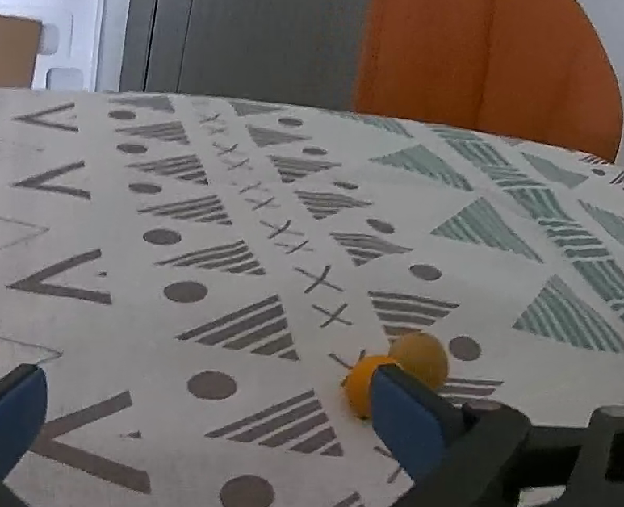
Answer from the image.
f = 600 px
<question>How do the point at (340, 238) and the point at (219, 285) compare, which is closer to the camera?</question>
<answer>point at (219, 285)</answer>
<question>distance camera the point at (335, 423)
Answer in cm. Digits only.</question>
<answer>22.3</answer>
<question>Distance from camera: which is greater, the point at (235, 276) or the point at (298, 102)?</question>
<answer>point at (298, 102)</answer>
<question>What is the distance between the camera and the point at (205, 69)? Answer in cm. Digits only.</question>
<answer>162.8</answer>
